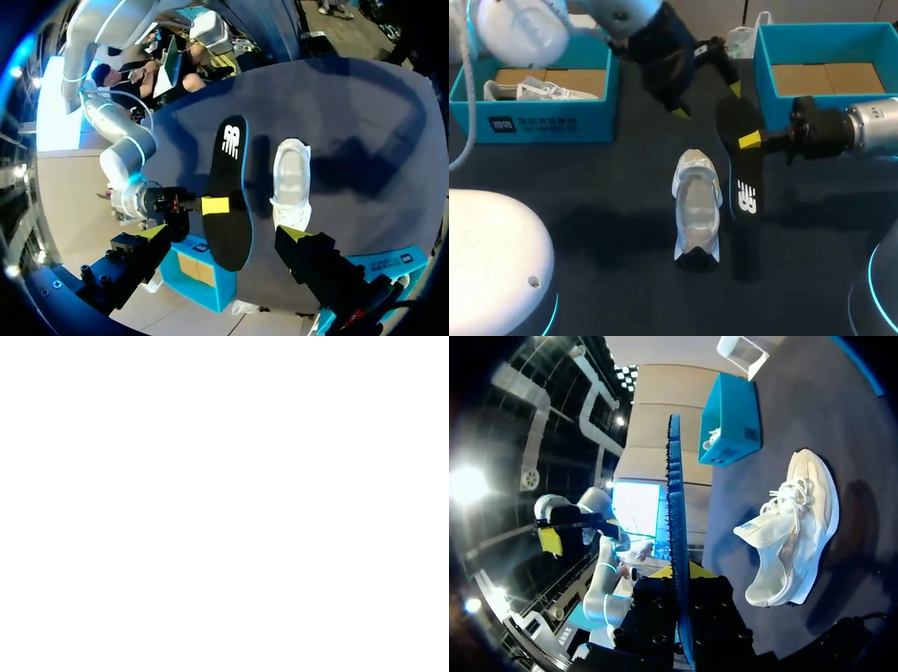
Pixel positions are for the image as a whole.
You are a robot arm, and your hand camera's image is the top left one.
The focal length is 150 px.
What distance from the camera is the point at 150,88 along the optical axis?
3.220ft

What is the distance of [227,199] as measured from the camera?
8.63 inches

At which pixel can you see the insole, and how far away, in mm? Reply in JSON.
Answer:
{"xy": [229, 194], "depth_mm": 221}

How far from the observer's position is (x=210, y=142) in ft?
1.786

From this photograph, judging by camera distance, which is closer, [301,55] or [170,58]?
[301,55]

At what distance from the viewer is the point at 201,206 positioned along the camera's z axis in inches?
8.64

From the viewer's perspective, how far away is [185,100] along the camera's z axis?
0.615 metres

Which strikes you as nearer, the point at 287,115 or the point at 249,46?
the point at 287,115

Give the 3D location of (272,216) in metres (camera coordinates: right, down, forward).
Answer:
(0.140, 0.127, 0.386)

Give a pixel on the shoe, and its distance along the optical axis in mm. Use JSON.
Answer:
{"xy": [289, 183], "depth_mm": 317}

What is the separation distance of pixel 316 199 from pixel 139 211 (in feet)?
1.481

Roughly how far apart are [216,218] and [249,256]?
36.0 cm

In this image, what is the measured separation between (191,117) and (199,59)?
799mm

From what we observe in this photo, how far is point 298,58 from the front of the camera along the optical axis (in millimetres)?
616

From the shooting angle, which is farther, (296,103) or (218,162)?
(296,103)

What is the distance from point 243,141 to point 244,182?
0.272 m

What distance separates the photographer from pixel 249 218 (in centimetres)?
20.0

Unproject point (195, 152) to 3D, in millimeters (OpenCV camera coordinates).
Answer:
(-109, -74, 587)

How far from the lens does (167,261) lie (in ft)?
2.104
